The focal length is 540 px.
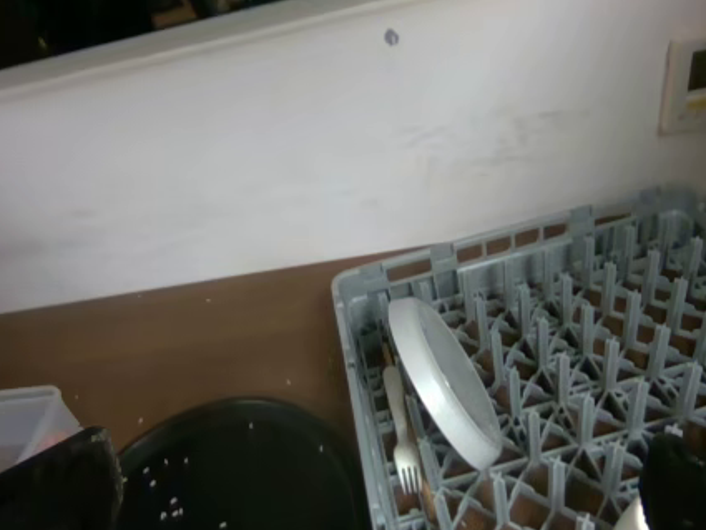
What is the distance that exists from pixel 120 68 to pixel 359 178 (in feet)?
1.16

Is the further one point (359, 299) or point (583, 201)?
point (583, 201)

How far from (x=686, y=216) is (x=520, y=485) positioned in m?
0.42

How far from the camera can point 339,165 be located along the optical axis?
2.595ft

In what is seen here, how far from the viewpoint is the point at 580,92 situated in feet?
2.31

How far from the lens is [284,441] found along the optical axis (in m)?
0.64

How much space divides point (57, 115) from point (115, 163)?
9.6 cm

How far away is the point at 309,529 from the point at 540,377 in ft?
0.99

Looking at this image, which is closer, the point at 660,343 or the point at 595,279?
the point at 660,343

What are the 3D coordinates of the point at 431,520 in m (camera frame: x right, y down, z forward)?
(0.076, 0.248, 0.519)

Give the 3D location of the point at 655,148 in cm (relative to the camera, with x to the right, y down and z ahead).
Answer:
(43.3, -16.7, 75.0)

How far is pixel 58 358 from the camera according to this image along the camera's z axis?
2.883ft

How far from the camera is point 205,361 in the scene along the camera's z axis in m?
0.79

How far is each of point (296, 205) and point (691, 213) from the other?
0.55 metres

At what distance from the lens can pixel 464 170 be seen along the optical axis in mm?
787

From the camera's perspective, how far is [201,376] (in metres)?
0.77

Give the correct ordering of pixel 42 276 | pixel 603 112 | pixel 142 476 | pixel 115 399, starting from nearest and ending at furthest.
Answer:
pixel 142 476, pixel 603 112, pixel 115 399, pixel 42 276

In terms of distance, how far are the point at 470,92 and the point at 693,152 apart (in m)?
0.34

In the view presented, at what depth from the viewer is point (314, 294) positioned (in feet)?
2.79

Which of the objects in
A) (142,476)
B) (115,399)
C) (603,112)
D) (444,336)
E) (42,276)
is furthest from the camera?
(42,276)

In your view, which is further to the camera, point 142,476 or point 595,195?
point 595,195

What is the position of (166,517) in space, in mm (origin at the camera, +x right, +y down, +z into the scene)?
(-205, 280, 604)

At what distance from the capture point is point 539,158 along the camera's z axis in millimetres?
768
